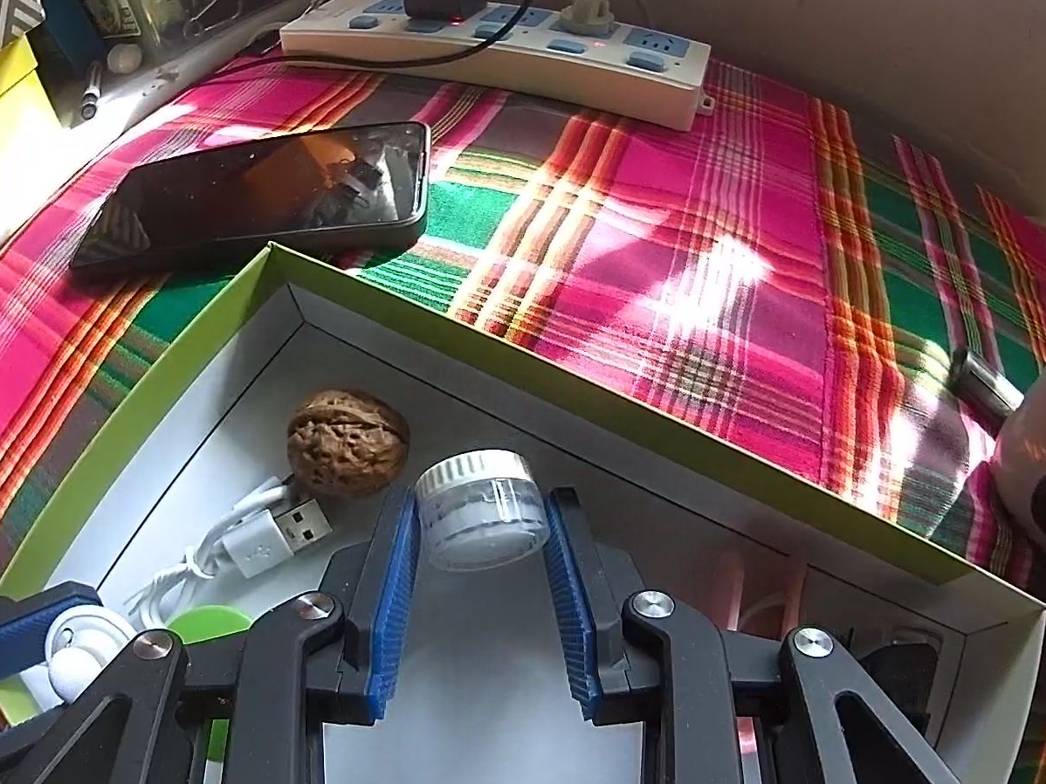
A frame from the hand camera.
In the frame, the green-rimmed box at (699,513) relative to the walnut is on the right.
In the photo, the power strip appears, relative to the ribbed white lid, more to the right.
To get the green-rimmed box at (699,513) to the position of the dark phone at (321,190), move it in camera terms 0.116 metres left, 0.105 metres up and 0.069 metres forward.
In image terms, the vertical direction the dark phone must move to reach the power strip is up.
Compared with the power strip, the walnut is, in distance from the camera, closer.
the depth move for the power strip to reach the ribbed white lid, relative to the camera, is closer
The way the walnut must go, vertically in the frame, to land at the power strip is up.
